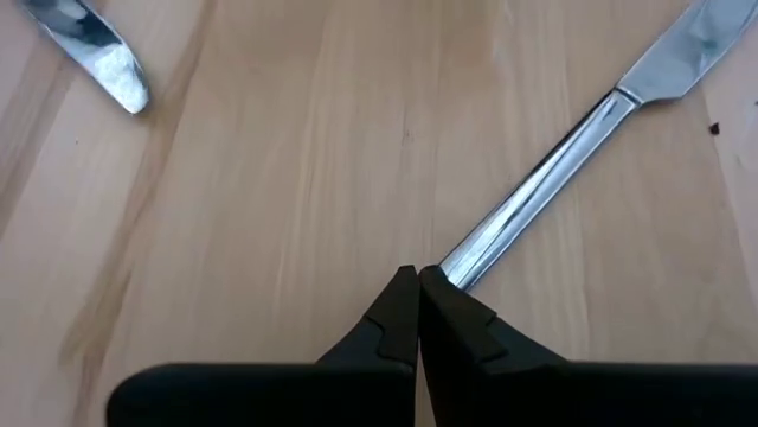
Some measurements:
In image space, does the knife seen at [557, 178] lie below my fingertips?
No.

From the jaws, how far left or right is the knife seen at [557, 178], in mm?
Right by 43mm.

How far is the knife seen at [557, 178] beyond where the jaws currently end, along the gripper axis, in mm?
Around 18mm.

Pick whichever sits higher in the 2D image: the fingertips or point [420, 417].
The fingertips.

